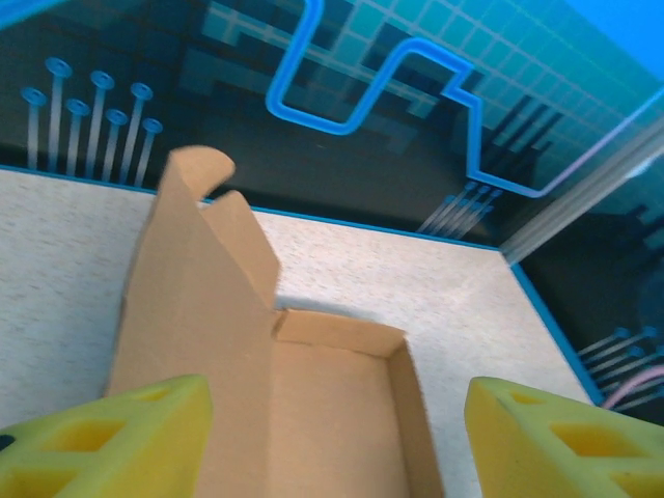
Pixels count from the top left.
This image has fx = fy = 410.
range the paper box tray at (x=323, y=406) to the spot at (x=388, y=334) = 11.3 cm
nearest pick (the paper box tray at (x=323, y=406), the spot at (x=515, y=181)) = The paper box tray at (x=323, y=406)
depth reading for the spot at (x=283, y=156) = 54.7 cm
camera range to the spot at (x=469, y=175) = 69.2 cm
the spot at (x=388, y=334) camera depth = 48.4 cm
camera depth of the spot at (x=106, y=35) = 37.3 cm
